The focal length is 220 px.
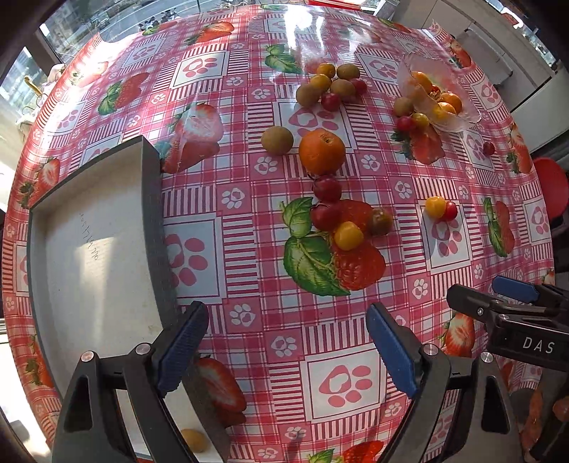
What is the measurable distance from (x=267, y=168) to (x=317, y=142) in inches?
1.97

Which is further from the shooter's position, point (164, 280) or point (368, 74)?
point (368, 74)

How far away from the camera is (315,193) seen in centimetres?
17.0

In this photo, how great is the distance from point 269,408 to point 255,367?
44 millimetres

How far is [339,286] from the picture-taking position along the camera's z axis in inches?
6.69

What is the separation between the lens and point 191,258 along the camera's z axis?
167 millimetres

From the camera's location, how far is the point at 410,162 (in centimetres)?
19.3

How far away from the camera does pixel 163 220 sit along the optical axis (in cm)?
16.8

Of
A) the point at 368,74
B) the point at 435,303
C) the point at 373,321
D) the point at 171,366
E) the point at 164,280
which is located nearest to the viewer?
the point at 171,366

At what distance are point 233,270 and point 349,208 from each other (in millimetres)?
109

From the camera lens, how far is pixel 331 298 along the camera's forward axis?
16.8 centimetres

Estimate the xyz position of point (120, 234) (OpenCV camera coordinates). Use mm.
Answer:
(-152, -8, 159)

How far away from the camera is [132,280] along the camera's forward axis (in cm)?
15.5

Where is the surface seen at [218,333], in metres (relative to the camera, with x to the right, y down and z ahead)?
(-0.054, 0.072, 0.159)

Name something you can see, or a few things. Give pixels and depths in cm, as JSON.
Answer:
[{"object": "grey tray", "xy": [151, 228], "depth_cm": 14.2}, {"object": "brown round fruit", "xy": [277, 140], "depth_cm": 16.5}, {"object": "big orange", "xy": [322, 151], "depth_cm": 15.5}]

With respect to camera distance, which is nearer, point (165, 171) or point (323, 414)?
point (323, 414)

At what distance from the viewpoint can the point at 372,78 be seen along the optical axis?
21.2 cm

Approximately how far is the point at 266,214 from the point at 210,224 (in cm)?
4.7
